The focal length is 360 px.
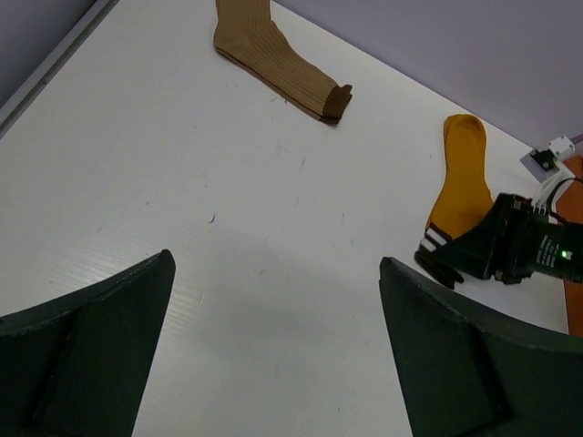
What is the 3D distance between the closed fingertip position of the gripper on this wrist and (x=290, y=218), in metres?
0.280

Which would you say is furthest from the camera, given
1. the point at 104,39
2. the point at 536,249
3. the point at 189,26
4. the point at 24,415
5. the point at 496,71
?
the point at 496,71

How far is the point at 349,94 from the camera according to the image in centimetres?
51.9

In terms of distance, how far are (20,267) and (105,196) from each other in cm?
9.7

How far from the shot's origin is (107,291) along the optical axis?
99mm

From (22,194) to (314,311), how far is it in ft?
1.037

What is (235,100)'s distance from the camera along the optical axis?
0.463 m

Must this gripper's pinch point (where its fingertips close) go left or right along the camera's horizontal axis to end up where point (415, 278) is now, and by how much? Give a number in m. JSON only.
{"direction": "right", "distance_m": 0.047}

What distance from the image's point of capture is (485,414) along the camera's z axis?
0.227ft

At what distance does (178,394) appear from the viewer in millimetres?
323

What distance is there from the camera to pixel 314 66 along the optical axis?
1.711 ft

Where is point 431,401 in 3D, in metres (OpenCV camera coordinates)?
(0.038, 0.049, 0.095)

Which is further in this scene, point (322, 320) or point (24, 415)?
point (322, 320)

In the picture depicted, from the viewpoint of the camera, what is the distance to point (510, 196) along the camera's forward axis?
0.387 meters

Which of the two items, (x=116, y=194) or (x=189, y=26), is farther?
(x=189, y=26)

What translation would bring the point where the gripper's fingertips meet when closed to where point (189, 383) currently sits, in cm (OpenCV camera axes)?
(-8.7, 13.4, 18.0)

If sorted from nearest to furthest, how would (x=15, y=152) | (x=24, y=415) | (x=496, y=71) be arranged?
(x=24, y=415) < (x=15, y=152) < (x=496, y=71)

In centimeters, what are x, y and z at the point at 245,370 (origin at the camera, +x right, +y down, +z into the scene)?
(-4.4, 14.8, 35.0)

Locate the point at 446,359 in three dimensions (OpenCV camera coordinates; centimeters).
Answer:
(3.8, 3.3, 8.5)

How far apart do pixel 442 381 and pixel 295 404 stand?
0.306 metres

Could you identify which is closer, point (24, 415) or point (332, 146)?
point (24, 415)

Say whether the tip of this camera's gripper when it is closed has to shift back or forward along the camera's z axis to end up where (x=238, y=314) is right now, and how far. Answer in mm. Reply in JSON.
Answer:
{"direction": "forward", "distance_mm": 218}

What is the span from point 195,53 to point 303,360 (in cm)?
40.5

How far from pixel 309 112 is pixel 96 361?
452 millimetres

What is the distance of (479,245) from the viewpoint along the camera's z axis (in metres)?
0.414

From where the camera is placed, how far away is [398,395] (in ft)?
1.304

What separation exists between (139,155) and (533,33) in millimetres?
551
